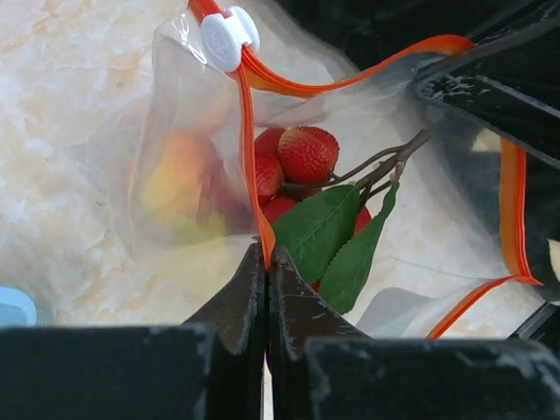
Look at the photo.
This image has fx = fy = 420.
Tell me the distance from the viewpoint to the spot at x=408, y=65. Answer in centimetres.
approximately 20.0 cm
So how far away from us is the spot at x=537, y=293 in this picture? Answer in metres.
approximately 0.473 m
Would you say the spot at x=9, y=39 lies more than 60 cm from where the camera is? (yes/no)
no
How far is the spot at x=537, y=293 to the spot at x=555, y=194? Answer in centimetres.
approximately 13.4 cm
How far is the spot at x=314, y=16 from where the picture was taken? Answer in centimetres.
approximately 42.8 cm
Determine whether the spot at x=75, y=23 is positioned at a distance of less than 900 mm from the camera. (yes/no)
yes
